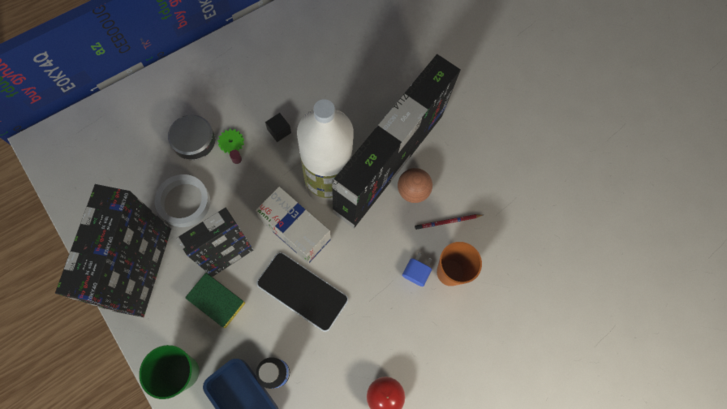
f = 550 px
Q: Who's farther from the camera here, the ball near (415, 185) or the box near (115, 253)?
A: The ball is farther.
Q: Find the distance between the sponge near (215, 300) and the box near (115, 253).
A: Close to 211 mm.
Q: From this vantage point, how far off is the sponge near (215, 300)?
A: Maybe 976 mm.
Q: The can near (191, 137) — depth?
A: Looks like 1058 mm.
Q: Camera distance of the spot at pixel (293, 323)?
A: 995 mm, roughly.
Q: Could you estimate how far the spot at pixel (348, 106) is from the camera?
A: It's about 1132 mm away.
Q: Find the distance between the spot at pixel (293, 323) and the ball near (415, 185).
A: About 335 mm apart.
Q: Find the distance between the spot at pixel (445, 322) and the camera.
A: Looks like 1008 mm.
